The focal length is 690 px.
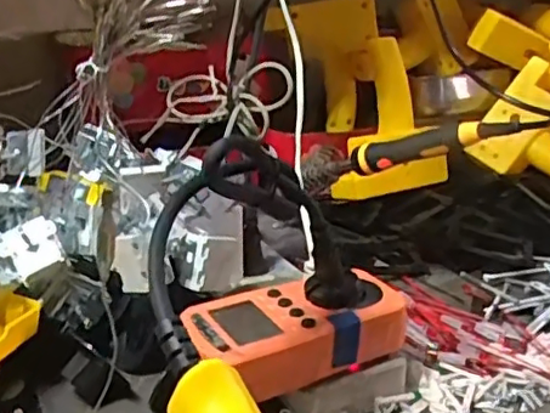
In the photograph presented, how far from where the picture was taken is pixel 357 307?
0.407 metres

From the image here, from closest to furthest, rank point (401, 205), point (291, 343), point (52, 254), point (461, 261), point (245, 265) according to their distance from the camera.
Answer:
point (291, 343), point (52, 254), point (245, 265), point (461, 261), point (401, 205)

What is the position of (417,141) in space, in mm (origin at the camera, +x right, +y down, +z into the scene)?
(107, -49, 512)

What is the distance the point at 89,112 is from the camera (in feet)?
1.516

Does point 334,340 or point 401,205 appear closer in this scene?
point 334,340

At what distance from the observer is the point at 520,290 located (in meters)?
0.551

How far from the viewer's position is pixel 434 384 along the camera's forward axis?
42.9 centimetres

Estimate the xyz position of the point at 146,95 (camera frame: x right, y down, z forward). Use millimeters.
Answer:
(-130, -112, 696)

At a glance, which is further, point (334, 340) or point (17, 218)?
point (17, 218)

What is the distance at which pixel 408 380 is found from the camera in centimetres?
43.1

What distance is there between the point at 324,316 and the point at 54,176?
235mm

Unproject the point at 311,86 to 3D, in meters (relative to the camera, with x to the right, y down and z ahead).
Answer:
(0.039, -0.127, 0.731)

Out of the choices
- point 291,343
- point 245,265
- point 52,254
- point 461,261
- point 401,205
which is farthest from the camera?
point 401,205

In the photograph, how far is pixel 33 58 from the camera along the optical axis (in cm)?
70.4

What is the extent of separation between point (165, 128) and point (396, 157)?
0.793 feet

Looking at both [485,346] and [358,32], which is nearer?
[485,346]

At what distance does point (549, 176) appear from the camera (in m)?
0.714

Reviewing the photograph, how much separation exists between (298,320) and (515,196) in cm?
37.6

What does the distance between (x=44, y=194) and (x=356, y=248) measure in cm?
26.3

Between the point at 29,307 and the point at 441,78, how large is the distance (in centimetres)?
49.2

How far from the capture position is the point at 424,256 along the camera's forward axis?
609 millimetres

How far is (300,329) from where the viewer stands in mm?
380

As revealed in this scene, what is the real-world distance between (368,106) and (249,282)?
322 millimetres
